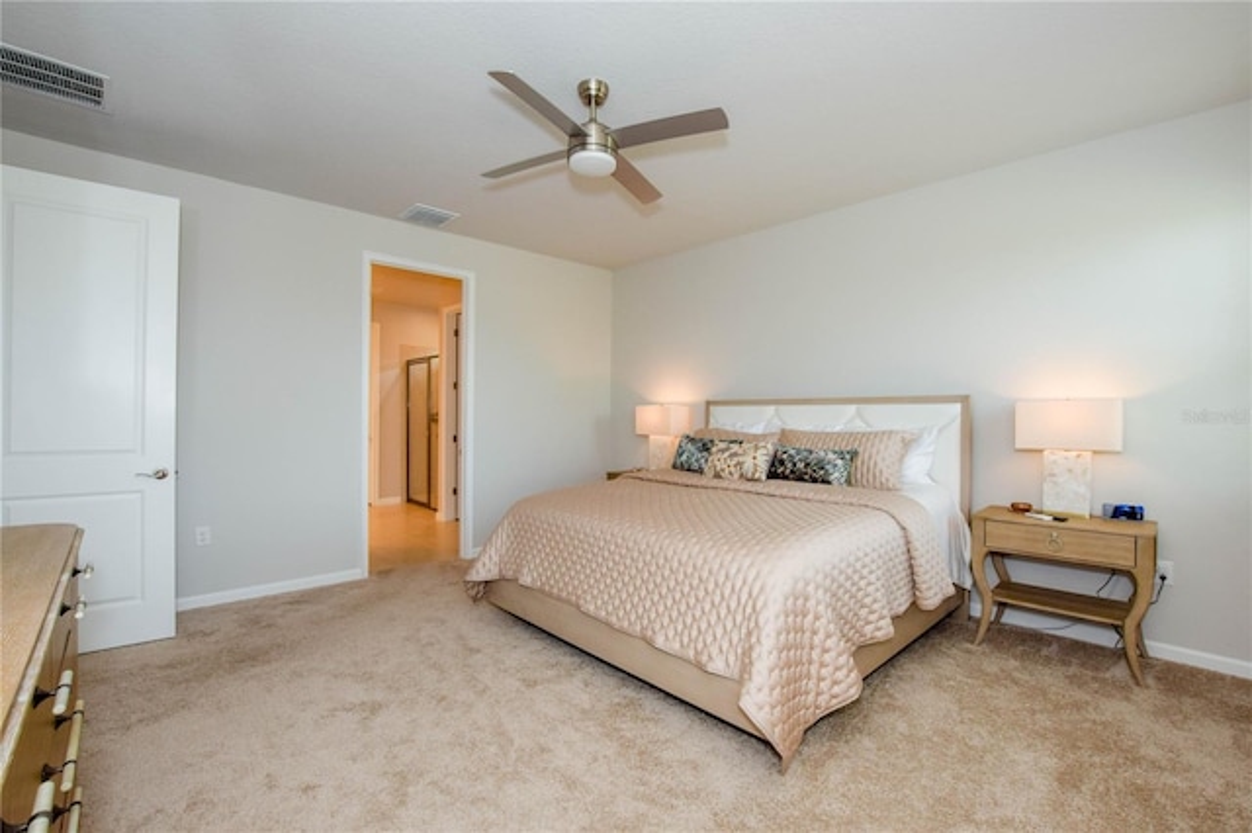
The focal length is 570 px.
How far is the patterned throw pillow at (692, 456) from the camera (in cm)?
382.6
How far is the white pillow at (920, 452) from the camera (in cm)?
331.2
